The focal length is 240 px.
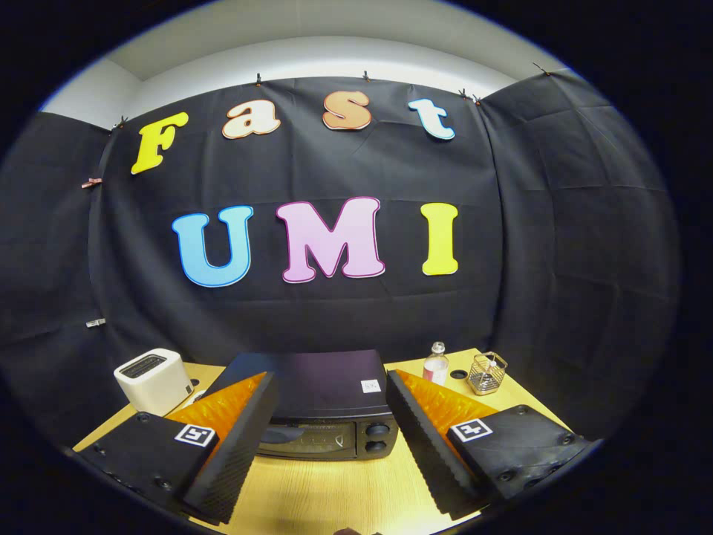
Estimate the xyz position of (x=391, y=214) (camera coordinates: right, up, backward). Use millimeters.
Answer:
(131, 225, -878)

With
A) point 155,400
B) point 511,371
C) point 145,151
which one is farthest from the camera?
point 511,371

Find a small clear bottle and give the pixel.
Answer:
[436,364]

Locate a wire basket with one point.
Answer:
[487,374]

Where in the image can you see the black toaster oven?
(320,408)

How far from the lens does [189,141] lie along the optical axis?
69.9cm

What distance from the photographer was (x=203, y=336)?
762 mm

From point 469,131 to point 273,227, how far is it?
3.526 feet

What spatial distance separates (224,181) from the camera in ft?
2.469

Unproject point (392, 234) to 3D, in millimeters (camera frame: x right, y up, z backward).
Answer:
(134, 140, -885)

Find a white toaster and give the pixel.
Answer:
(153, 378)

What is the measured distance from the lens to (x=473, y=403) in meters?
0.090

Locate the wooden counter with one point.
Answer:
(328, 498)

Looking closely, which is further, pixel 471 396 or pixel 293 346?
pixel 293 346

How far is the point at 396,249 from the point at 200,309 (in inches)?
30.56

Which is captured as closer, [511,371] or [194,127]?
[194,127]

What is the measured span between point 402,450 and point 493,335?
885 mm

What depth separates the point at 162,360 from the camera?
44.3cm

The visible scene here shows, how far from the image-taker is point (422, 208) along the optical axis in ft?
2.951

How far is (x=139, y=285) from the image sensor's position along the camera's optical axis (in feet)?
2.214

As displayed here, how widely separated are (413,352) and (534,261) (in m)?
0.707

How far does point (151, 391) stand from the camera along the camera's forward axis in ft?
1.177
